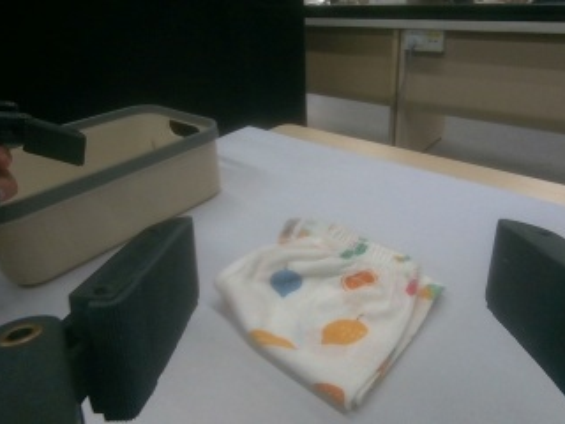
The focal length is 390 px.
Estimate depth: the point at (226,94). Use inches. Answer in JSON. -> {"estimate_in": 49.7}
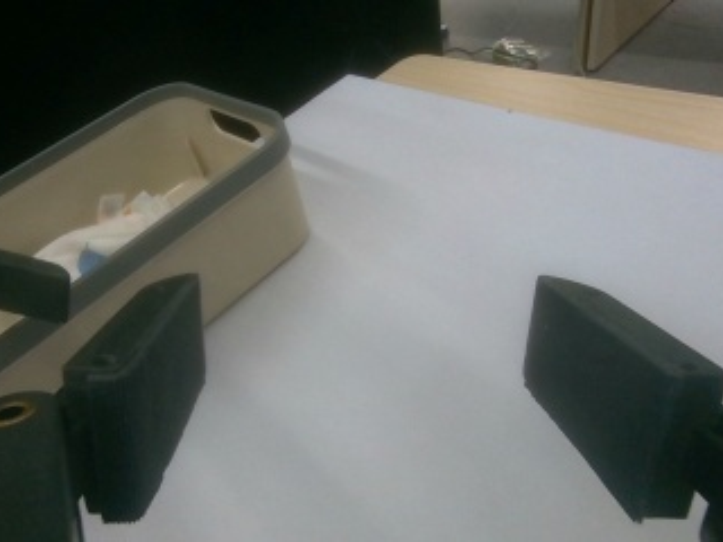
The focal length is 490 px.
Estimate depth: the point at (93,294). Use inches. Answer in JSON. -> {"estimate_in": 9.7}
